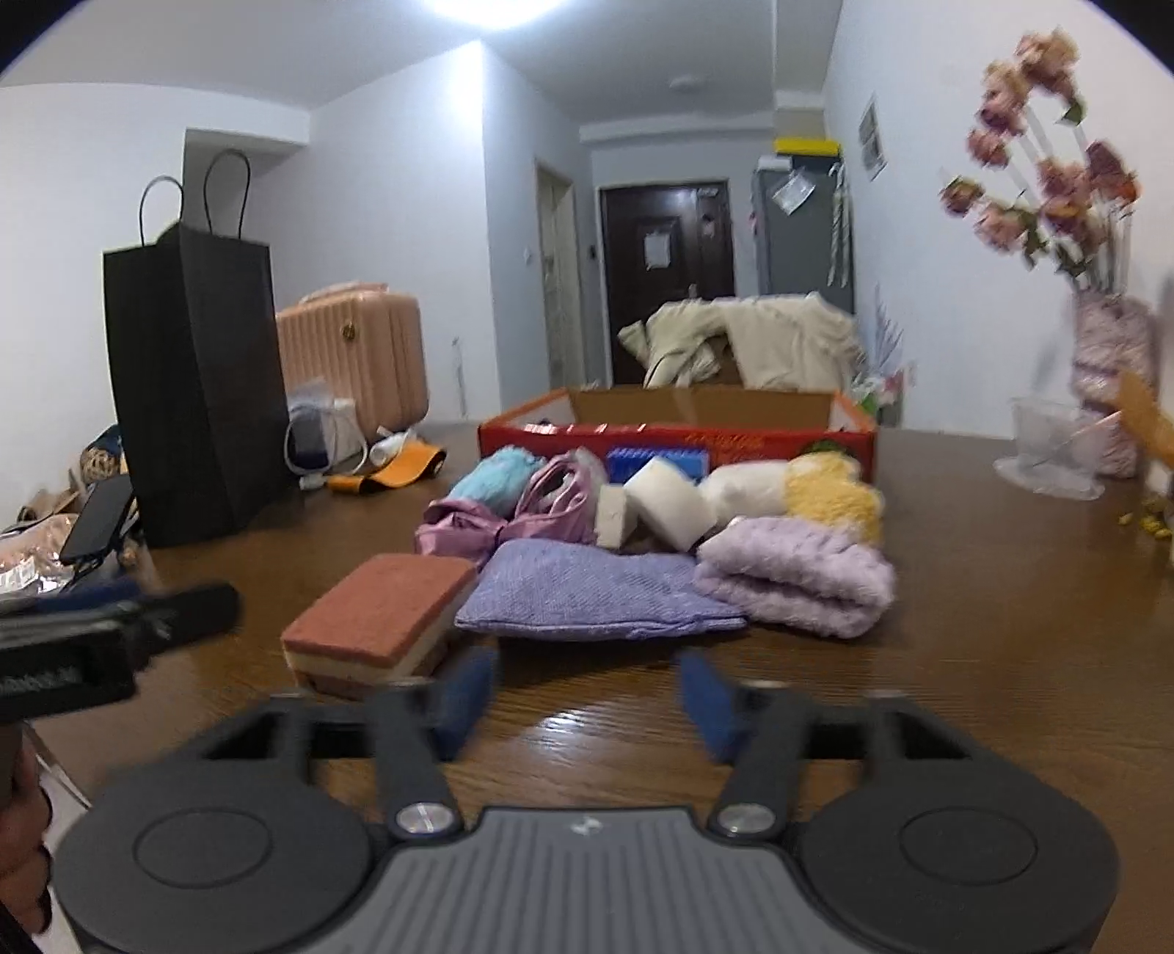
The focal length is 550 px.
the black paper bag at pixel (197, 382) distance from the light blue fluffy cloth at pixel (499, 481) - 327mm
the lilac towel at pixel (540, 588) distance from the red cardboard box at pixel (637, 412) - 427mm
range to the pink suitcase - 694mm
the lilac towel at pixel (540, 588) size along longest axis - 129mm
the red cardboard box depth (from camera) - 640mm
